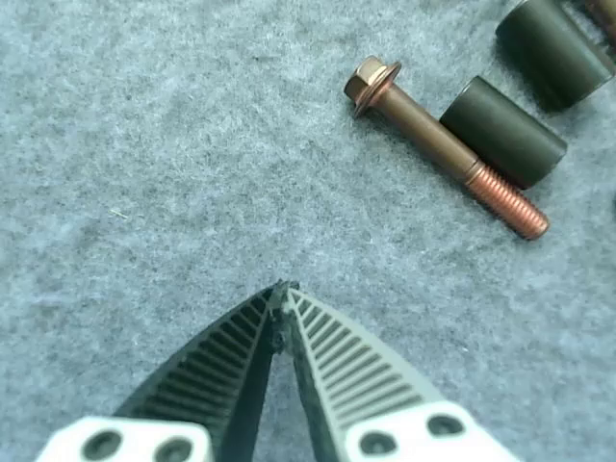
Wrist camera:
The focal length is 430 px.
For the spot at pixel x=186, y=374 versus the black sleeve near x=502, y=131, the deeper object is the black sleeve near x=502, y=131.
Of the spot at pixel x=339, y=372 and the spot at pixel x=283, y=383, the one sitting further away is the spot at pixel x=283, y=383.
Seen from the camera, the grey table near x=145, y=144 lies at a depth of 5.6 inches.
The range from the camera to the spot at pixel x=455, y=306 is 5.3 inches.
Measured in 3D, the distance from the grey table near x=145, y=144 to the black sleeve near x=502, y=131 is 4.4 inches.
